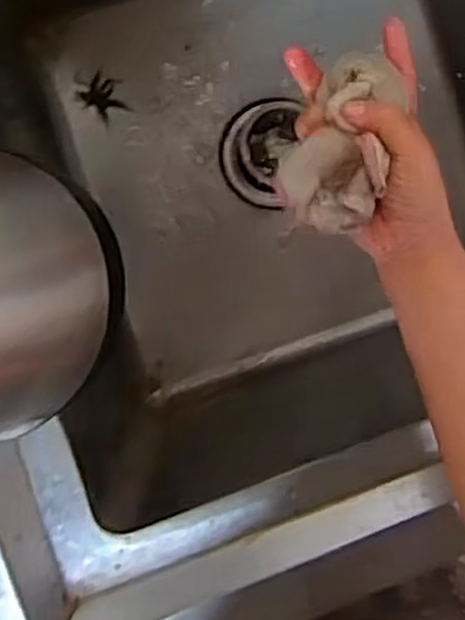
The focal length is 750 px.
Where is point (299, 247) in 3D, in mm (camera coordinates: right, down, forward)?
(68, -65, 765)

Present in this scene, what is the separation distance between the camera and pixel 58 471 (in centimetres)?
54.1

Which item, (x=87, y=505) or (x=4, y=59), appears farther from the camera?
(x=4, y=59)

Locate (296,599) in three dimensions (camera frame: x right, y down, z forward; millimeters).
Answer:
(48, 190, 566)

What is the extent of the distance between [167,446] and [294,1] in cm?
43.2

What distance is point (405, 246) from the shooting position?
44.7 centimetres

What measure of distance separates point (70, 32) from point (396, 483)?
0.51 m

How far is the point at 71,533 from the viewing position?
21.71 inches

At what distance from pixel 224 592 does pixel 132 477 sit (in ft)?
0.36

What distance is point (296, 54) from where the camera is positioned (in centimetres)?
46.2

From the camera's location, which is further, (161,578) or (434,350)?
(161,578)

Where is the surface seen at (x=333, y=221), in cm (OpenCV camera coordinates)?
(6.2, -5.4, 45.8)

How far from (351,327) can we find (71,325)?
43.6 cm

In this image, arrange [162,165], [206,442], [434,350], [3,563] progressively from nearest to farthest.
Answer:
[434,350], [3,563], [206,442], [162,165]

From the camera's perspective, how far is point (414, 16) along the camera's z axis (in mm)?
700

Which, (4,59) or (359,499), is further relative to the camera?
(4,59)

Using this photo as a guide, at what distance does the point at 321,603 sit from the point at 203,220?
36.5cm

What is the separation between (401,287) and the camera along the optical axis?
1.498 ft

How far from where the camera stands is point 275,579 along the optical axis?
56.1 cm

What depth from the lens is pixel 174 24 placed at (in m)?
0.72

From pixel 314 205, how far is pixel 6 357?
0.675ft

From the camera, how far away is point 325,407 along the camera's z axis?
26.72 inches

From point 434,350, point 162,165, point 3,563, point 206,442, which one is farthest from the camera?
point 162,165
